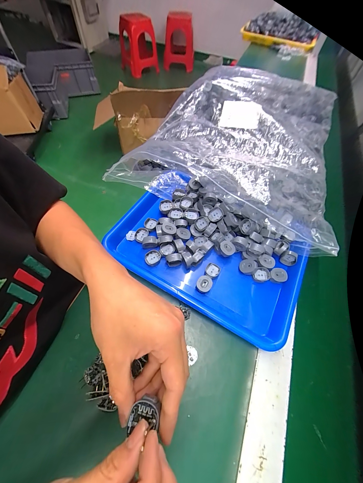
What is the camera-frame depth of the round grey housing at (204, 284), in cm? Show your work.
Opposite edges: (204, 275), (204, 293)
Physical span across the view ≈ 3.1 cm
Span in the image = 293 - 275 = 18 px
Focal length ≈ 190 px
Distance from the camera = focal length * physical span / span in the image = 190 * 3.1 / 18 = 32.7 cm
